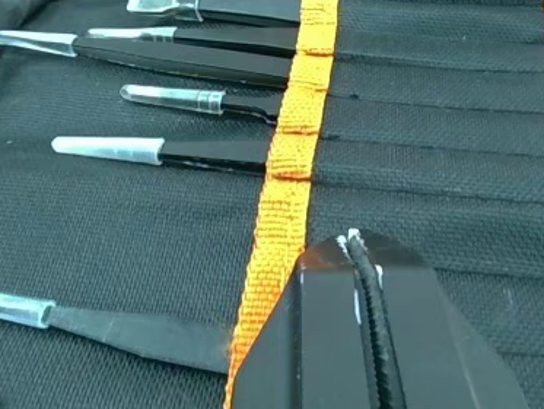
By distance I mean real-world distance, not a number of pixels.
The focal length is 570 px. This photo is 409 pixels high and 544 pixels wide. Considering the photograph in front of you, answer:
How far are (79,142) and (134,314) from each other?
49 millimetres

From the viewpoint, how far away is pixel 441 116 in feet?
0.422

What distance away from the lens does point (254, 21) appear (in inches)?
6.33

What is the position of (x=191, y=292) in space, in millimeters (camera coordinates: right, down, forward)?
(-15, 16, 108)

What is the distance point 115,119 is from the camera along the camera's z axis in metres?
0.142

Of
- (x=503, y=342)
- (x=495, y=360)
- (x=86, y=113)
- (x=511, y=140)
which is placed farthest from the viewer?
(x=86, y=113)

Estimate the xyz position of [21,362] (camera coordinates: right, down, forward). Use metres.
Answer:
(-0.044, 0.028, 0.103)

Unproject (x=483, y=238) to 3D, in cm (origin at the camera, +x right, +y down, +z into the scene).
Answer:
(4.0, 0.6, 10.7)

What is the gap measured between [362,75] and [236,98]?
0.031m

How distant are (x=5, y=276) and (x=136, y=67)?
0.067 m

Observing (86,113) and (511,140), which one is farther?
(86,113)

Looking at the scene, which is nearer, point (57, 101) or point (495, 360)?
point (495, 360)

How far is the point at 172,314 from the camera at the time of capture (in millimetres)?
106

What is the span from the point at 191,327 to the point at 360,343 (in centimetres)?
4.4

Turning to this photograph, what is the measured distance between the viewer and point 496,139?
122 millimetres

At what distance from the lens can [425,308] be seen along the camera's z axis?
7.2 cm

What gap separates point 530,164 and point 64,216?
0.315 ft

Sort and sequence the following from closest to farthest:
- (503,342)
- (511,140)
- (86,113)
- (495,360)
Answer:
(495,360)
(503,342)
(511,140)
(86,113)

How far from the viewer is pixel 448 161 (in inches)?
4.65

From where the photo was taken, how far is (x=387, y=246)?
93 mm

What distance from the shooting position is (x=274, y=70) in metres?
0.144

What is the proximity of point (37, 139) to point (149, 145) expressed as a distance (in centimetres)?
3.1
